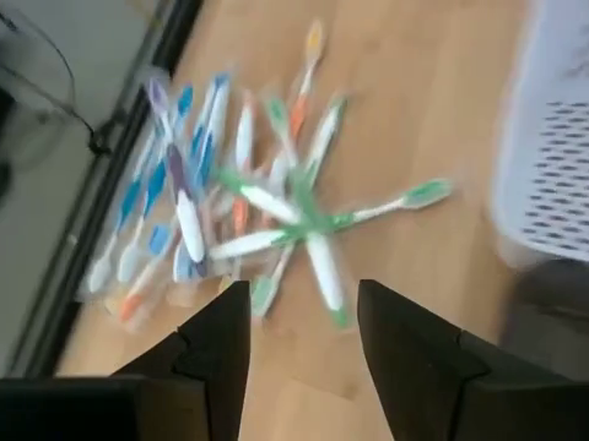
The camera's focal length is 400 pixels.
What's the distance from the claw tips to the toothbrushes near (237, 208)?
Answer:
The gap is 208 millimetres.
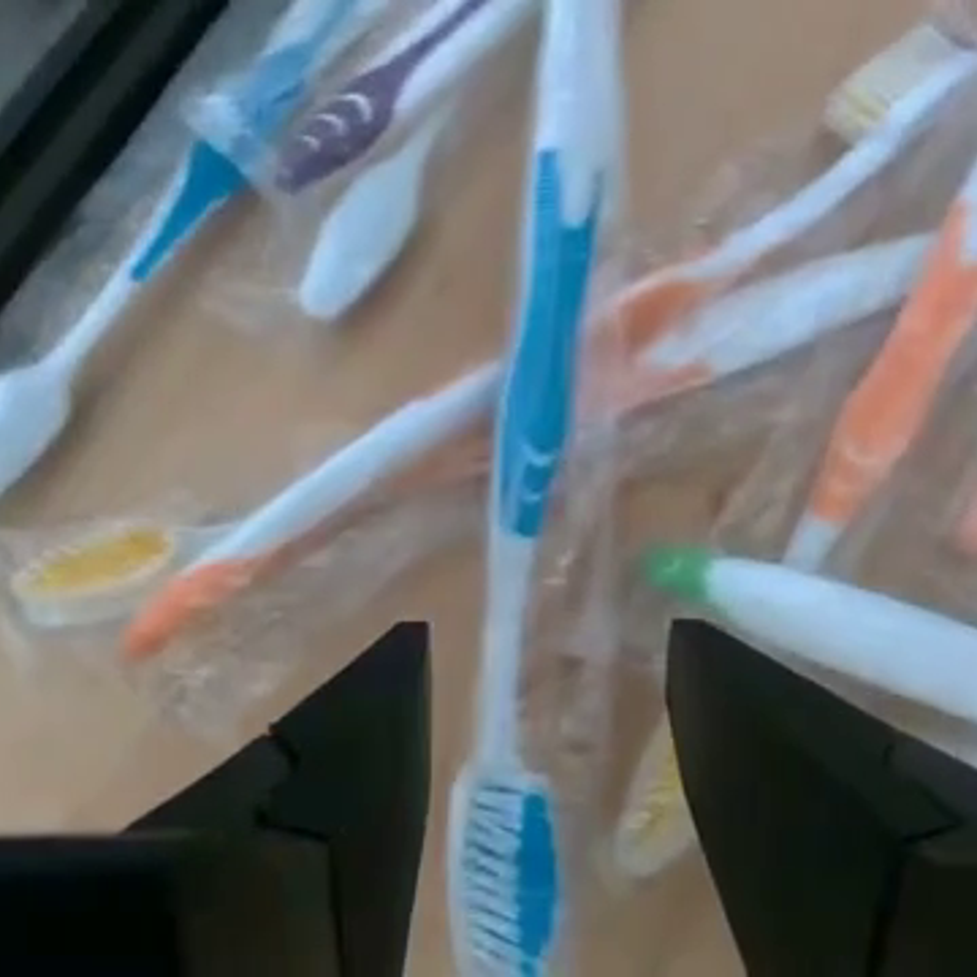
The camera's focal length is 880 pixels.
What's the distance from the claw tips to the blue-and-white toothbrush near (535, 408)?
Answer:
The gap is 39 millimetres.
